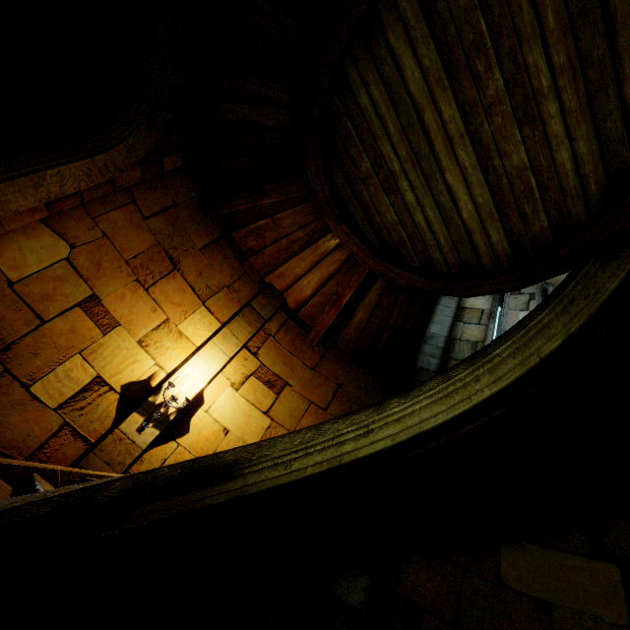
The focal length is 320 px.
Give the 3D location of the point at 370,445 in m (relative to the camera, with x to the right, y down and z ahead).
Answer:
(0.52, 1.22, 2.94)

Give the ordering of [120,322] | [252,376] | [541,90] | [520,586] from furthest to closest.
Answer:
1. [252,376]
2. [120,322]
3. [520,586]
4. [541,90]

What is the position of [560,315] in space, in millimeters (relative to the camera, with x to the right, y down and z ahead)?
(2462, 5, 3158)

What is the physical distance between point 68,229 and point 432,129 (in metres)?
4.68

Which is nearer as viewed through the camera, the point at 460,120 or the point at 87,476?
the point at 460,120

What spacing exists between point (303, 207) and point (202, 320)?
2.65 meters

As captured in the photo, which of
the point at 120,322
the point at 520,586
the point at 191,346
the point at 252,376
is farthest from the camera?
the point at 252,376

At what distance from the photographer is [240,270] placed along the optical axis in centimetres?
642

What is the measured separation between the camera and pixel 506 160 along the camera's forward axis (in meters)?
3.33

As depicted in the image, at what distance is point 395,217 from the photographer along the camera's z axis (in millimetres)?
4273

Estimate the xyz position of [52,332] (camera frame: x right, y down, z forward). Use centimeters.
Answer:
(-338, 22, 406)

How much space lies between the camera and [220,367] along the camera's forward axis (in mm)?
5395

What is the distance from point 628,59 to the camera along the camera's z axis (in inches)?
101

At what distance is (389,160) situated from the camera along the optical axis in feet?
12.7

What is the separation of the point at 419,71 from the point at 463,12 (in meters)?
0.52

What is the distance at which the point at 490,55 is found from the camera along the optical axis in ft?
9.57

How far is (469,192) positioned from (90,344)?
5.29m

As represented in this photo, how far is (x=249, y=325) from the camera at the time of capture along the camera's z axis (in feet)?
19.7

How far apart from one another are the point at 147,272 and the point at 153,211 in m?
0.99

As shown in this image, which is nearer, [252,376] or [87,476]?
[87,476]

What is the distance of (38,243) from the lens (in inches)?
153

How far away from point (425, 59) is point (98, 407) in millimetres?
5693

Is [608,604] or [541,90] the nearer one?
[541,90]
